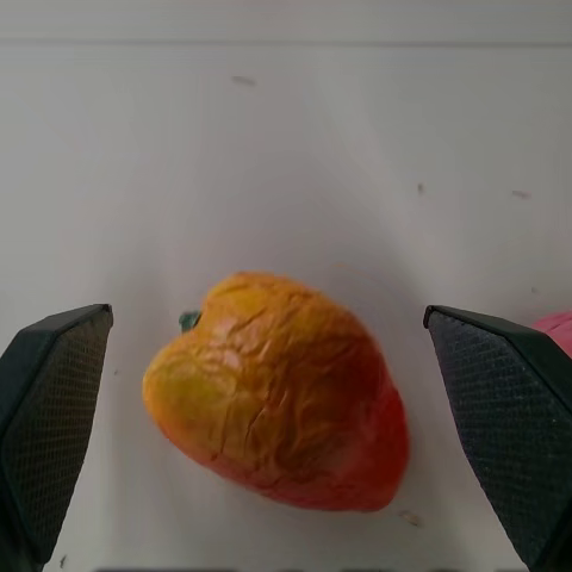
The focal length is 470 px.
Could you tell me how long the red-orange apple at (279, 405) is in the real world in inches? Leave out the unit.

2.5

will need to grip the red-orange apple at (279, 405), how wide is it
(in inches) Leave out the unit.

1.8

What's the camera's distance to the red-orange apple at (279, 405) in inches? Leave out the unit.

3.8

